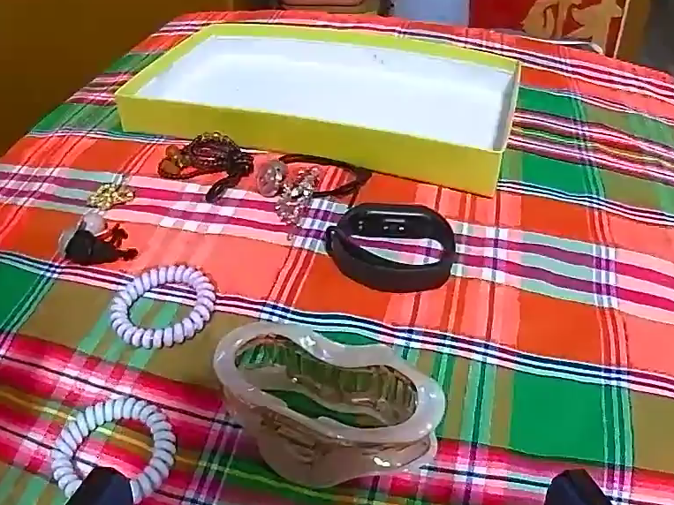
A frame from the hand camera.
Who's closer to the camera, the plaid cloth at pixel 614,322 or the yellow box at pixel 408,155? the plaid cloth
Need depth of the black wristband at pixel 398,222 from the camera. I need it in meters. 0.29 meters
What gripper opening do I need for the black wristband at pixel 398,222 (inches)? 3 inches
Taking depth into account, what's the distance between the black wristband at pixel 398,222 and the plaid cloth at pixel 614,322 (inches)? 5 inches
